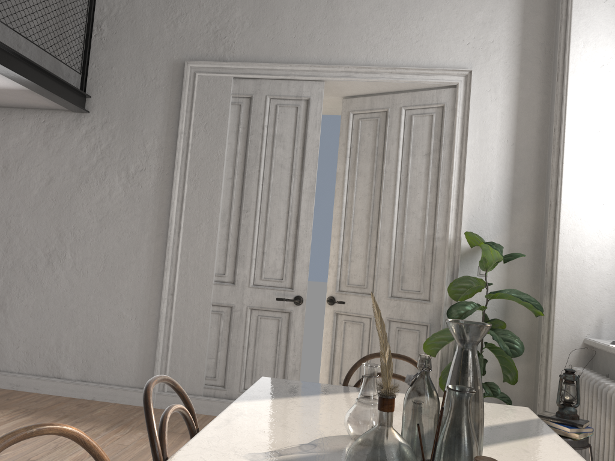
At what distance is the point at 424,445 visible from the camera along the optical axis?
1.23m

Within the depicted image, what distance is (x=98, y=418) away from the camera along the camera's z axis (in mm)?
4011

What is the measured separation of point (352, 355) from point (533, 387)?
56.1 inches

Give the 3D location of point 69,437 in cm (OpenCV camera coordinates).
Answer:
(-49, 42, 110)

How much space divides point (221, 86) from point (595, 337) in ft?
11.4

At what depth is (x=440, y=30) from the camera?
14.1 ft

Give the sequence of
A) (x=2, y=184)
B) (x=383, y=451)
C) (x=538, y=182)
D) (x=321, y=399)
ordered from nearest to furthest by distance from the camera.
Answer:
1. (x=383, y=451)
2. (x=321, y=399)
3. (x=538, y=182)
4. (x=2, y=184)

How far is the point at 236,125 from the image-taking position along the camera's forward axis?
4.53m

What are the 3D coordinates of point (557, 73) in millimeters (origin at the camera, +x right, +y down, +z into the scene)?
(1835, -1186, 3908)

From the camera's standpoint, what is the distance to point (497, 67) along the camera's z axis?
13.9 feet

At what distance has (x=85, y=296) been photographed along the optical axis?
4.57 m

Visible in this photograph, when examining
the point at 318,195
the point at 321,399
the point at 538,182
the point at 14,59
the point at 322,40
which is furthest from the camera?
the point at 318,195

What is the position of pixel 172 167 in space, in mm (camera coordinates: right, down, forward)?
(-1150, -574, 4541)

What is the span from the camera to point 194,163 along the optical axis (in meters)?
4.52

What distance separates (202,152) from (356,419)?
3403mm

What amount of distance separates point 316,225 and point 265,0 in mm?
41522

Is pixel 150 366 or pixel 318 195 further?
pixel 318 195

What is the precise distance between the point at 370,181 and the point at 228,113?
4.41 feet

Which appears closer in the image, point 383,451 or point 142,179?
point 383,451

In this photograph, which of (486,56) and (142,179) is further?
(142,179)

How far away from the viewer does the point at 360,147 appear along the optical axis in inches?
185

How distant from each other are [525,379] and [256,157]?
2.75 m

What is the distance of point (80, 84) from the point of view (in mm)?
4714
